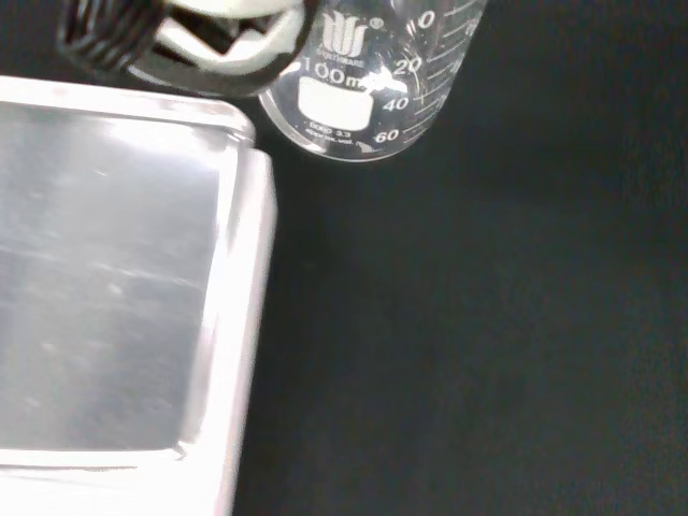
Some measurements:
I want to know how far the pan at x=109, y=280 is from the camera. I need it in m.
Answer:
0.267 metres, roughly.
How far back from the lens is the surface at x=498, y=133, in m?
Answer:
0.395 metres, roughly.
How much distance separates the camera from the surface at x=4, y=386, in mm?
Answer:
About 246 millimetres.
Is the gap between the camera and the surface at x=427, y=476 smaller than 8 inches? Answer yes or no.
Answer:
No.
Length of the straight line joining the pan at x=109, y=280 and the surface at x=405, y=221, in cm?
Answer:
Around 16.3 centimetres.
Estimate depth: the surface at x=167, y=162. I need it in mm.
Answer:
It's roughly 294 millimetres from the lens.
